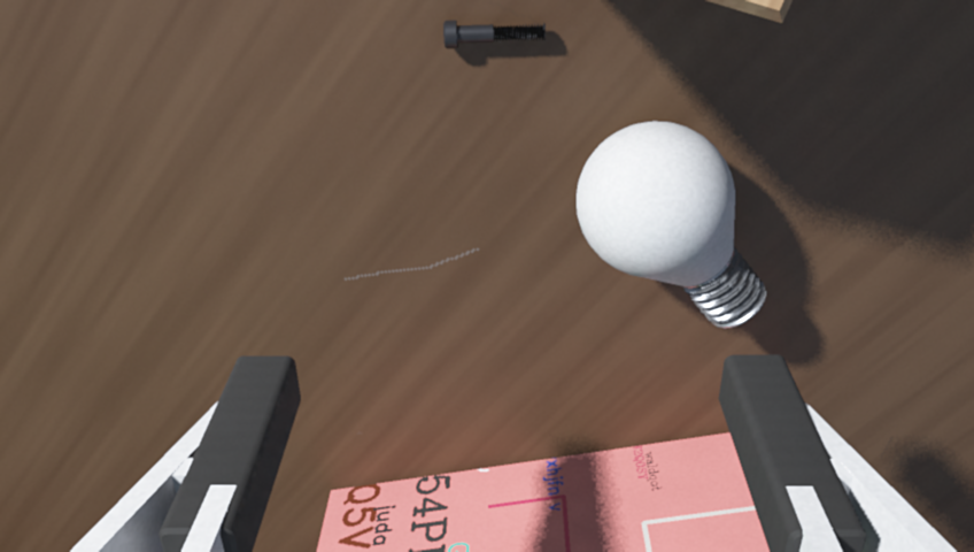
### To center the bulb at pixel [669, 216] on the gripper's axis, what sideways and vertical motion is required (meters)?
Right 0.025 m and up 0.016 m.

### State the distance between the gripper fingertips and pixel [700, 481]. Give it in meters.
About 0.074 m.

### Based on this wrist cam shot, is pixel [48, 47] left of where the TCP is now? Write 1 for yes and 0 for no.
1

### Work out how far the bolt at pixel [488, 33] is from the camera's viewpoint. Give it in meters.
About 0.145 m.

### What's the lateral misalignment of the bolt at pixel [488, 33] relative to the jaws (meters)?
Left 0.004 m.

